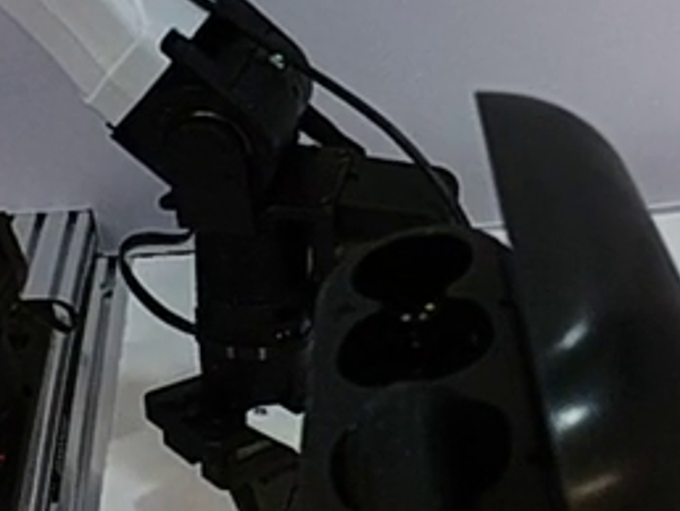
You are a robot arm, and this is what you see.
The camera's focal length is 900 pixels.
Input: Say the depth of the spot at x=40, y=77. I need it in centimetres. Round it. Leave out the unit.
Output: 68
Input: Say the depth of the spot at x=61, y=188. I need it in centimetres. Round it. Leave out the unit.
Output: 75
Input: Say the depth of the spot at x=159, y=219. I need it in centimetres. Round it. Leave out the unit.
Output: 77
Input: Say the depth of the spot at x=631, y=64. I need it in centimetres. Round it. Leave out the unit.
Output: 71
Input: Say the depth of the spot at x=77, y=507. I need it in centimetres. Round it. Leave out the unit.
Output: 53
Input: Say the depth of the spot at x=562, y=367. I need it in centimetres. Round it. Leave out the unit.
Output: 8
